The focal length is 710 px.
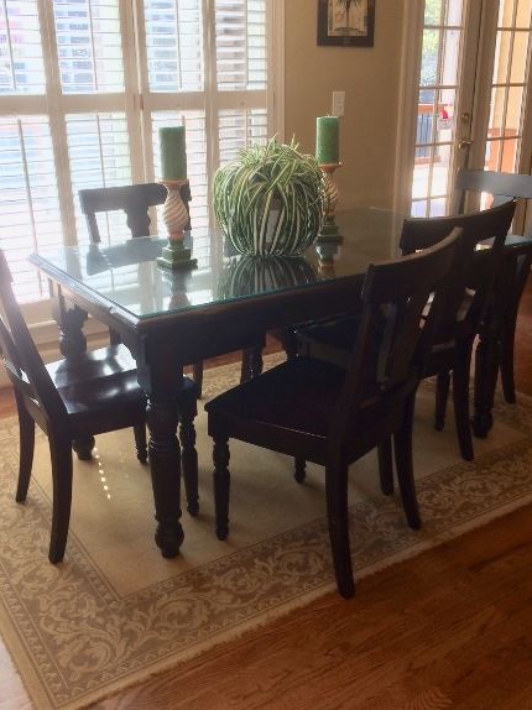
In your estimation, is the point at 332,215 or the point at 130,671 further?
the point at 332,215

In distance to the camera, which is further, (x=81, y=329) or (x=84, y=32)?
(x=84, y=32)

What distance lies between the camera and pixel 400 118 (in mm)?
4003

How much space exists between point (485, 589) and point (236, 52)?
2650mm

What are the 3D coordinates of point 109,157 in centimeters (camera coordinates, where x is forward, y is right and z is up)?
(318, -71, 89)

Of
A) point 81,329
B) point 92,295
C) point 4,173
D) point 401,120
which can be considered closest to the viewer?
point 92,295

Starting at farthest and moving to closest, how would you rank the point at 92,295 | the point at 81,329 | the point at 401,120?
the point at 401,120 → the point at 81,329 → the point at 92,295

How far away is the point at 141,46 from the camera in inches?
122

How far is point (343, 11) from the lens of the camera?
11.8 feet

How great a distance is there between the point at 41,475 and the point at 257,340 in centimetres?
88

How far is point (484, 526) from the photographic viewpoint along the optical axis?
2159 mm

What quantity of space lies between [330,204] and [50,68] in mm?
1398

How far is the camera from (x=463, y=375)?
2405 mm

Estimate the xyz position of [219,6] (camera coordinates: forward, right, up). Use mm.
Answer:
(3255, -214, 1606)

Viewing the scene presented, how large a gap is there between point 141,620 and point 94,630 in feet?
0.38

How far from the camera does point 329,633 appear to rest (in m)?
1.74

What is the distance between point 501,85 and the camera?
4483 mm

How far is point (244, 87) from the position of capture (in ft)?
11.3

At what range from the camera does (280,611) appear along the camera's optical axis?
5.95 ft

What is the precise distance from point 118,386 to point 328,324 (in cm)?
81

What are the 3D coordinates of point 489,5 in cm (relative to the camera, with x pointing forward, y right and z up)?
(422, 133, 209)

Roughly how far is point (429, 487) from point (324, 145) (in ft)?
3.97

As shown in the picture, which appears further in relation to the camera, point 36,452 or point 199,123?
point 199,123
